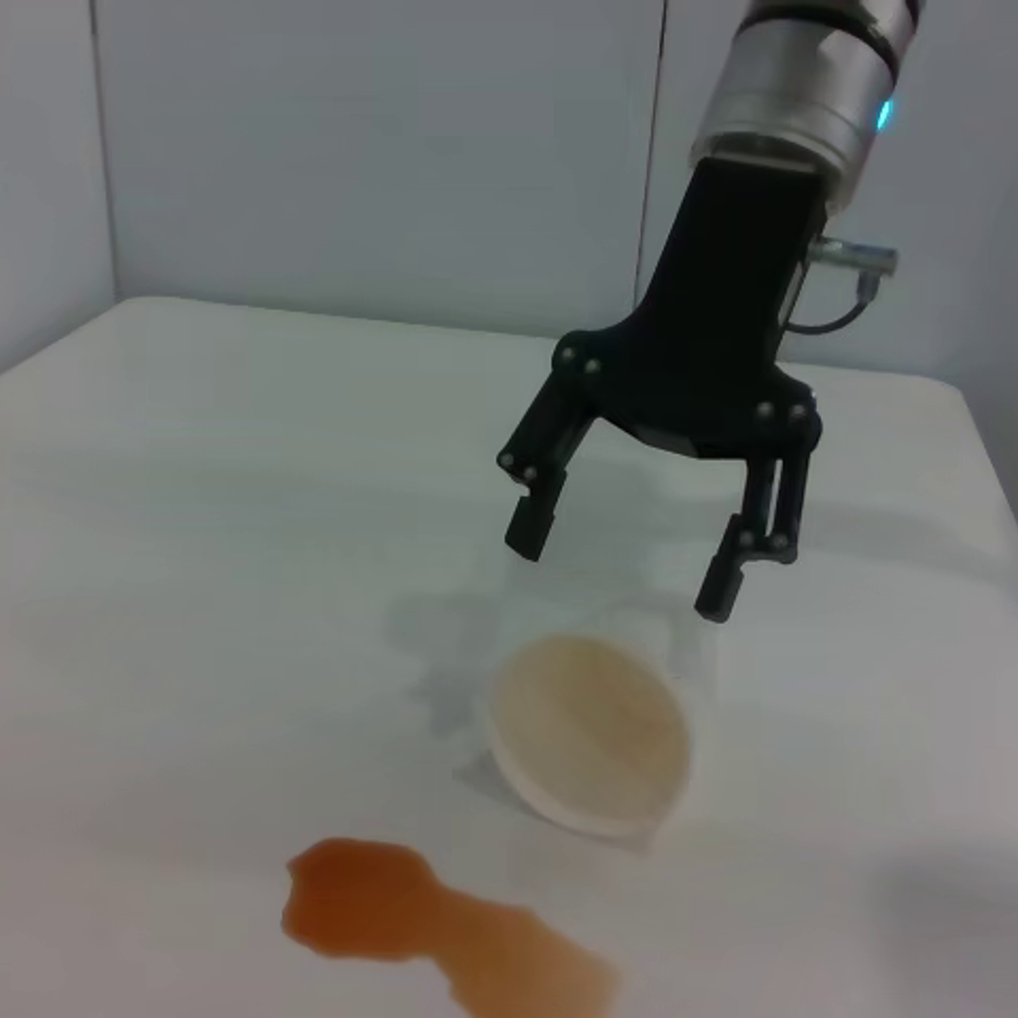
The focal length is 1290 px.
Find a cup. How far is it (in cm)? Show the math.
Pixel: (599, 732)
Opposite edges: (495, 672), (679, 794)
Size in pixels = √((679 - 495)² + (794 - 672)²) = 221 px
Real size ≈ 7.7 cm
Distance from the camera = focal length × real size / size in pixels = 1290 × 7.7 / 221 = 44.9 cm
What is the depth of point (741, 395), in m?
0.404
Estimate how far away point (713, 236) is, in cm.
40.7
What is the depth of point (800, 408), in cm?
40.0
